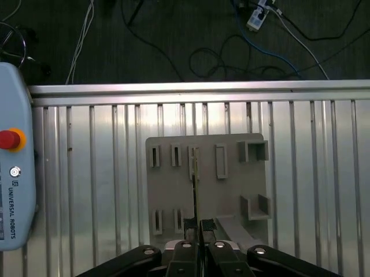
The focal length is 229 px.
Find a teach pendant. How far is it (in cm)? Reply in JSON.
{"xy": [14, 191], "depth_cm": 35.2}
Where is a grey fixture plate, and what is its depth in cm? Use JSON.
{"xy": [174, 191], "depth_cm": 39.3}
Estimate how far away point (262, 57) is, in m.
1.268
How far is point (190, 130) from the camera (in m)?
0.407
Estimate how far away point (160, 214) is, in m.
0.374
